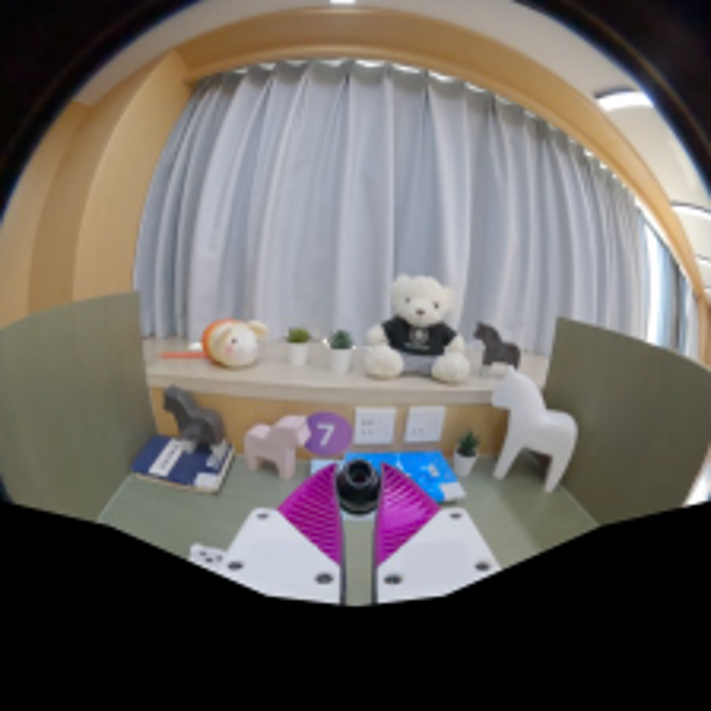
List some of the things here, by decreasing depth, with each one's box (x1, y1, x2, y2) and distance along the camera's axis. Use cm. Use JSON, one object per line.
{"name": "small potted plant", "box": [286, 327, 311, 365], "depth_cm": 67.1}
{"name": "dark gray horse figurine", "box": [473, 324, 521, 368], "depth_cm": 65.8}
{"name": "small potted plant", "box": [327, 330, 352, 375], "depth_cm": 64.3}
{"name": "white teddy bear", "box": [365, 276, 470, 384], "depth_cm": 64.0}
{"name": "white wall socket", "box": [403, 406, 444, 441], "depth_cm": 60.5}
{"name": "white wall socket", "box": [352, 406, 397, 444], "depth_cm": 59.3}
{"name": "purple round sign", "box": [305, 413, 352, 457], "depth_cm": 59.2}
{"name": "white orange plush toy", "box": [162, 321, 267, 368], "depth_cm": 58.0}
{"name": "small potted plant", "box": [454, 432, 479, 476], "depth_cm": 58.0}
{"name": "blue book", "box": [343, 451, 467, 505], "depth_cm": 55.4}
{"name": "pink horse figurine", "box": [244, 416, 311, 479], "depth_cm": 50.6}
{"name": "white horse figurine", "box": [492, 368, 578, 492], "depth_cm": 49.8}
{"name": "dark gray horse figurine", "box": [165, 384, 225, 448], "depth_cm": 49.1}
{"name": "blue book", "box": [130, 435, 235, 492], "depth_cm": 47.1}

